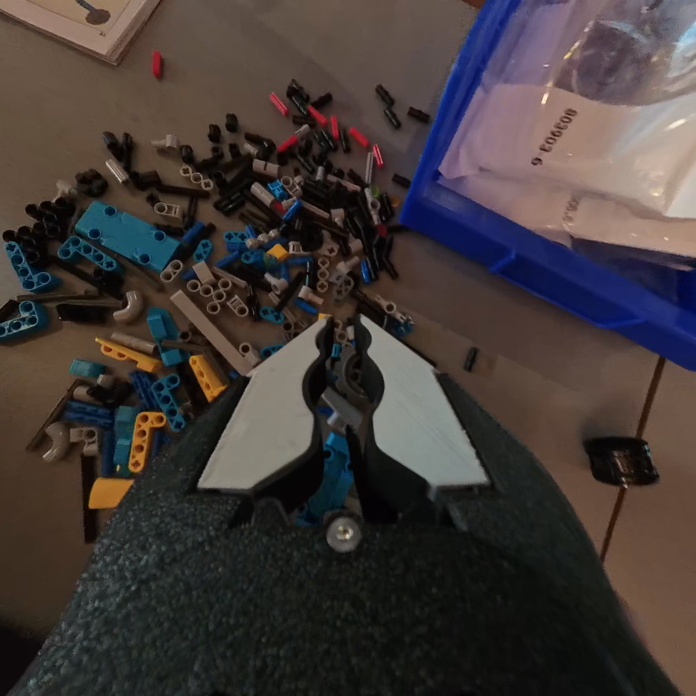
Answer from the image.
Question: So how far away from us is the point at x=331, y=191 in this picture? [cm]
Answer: Looks like 19.1 centimetres.

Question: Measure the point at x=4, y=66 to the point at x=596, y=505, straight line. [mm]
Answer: Around 475 millimetres.

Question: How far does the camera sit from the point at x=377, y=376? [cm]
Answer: I'd say 9.6 centimetres.

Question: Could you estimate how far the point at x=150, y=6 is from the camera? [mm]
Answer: It's 202 millimetres away.

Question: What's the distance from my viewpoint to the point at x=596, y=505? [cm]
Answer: About 19.0 centimetres from the camera.

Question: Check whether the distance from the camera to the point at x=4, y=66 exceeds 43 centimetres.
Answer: No.

